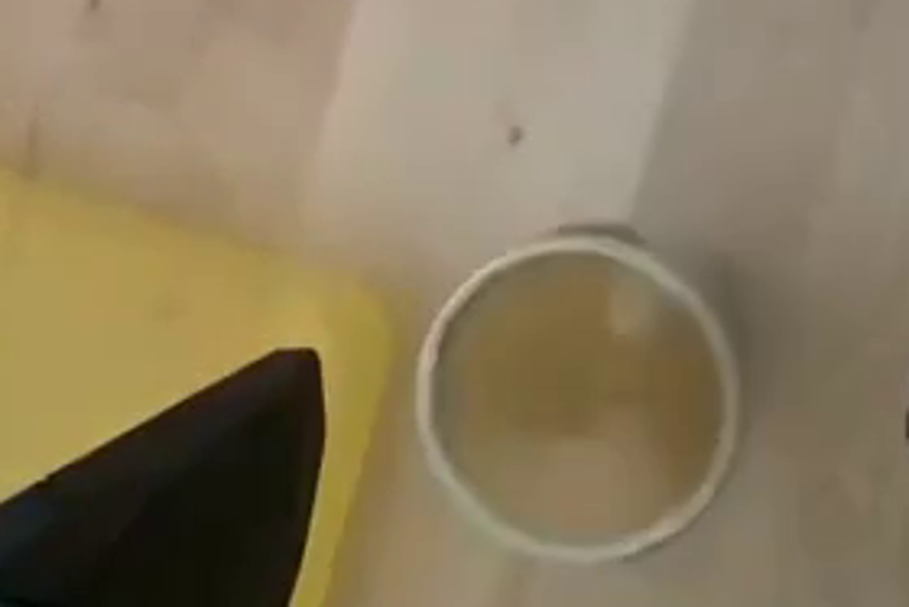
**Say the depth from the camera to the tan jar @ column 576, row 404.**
I'd estimate 18.7 cm.

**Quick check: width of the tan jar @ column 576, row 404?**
I'd say 5.6 cm.

